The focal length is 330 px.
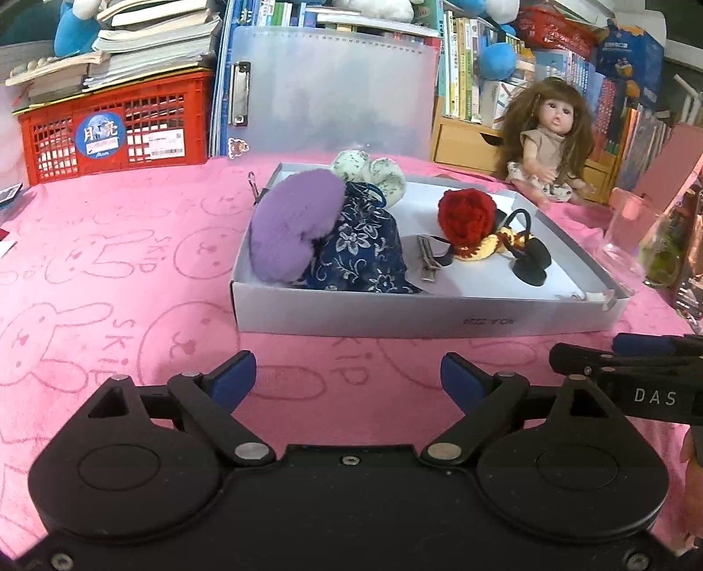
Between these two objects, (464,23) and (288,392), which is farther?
(464,23)

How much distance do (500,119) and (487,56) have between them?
126 mm

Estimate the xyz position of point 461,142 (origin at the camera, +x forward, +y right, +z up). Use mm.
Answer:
(523, 196, 238)

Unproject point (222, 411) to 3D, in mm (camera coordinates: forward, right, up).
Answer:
(73, -32, -34)

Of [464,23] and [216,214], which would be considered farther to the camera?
[464,23]

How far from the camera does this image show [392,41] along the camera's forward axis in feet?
1.351

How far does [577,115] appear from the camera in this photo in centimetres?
41.9

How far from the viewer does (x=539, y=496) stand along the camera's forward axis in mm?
41

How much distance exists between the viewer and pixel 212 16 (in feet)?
1.075

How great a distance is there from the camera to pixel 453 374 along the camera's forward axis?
118mm

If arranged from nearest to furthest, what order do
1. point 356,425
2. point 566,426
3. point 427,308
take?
point 566,426 → point 356,425 → point 427,308

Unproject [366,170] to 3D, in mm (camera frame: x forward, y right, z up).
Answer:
(286, 14, 97)

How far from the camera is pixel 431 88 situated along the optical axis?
17.95 inches

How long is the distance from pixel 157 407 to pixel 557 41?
85.4 centimetres

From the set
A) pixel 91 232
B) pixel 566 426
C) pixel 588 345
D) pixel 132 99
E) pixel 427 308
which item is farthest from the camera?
pixel 132 99

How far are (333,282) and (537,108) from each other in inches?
19.95

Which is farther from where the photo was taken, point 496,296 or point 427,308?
point 496,296

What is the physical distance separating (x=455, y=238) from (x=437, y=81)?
38.0cm

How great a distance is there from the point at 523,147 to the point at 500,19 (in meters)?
0.306

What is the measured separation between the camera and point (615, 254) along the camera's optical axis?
0.949 ft

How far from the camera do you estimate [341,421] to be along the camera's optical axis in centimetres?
14.3

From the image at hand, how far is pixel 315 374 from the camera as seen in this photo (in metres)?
0.164

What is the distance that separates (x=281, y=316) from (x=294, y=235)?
0.049 m
